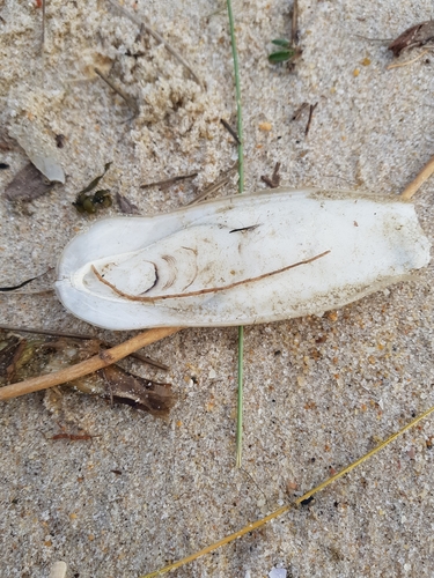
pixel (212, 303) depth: 0.210 metres.
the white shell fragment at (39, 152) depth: 0.231 metres.
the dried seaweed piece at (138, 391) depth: 0.212 metres.
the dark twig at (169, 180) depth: 0.233 metres.
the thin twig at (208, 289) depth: 0.210 metres.
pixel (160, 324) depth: 0.208 metres.
